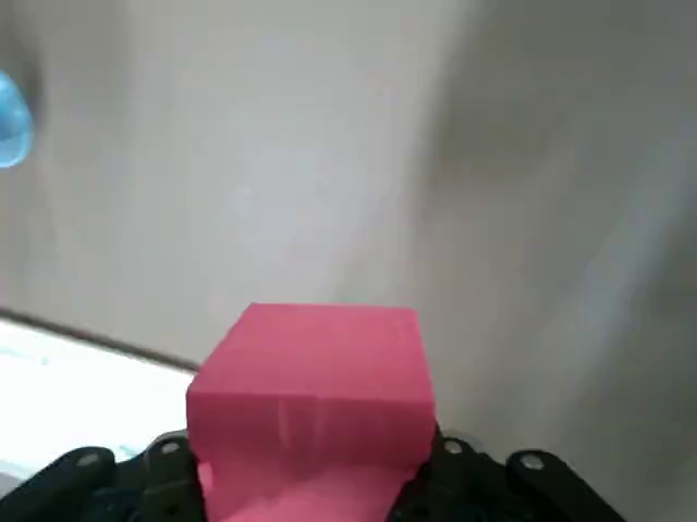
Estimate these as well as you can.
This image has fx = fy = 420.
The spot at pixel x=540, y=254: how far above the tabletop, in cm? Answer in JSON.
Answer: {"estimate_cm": 0.0}
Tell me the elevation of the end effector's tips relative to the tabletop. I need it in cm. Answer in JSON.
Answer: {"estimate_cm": 17.8}
